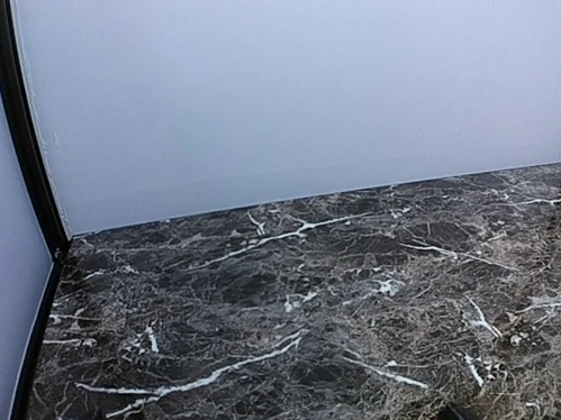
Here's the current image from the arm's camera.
30 cm — is the spot at (504, 233) closer than that to the camera?
a. No
b. Yes
a
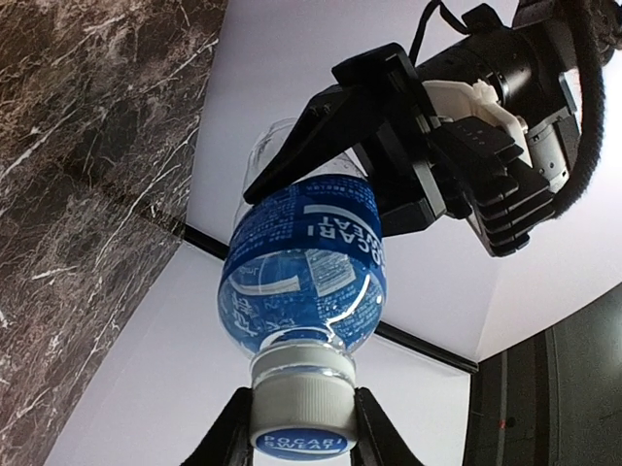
200 cm — is the spot at (394, 353) closer than that to the camera?
a. Yes
b. No
a
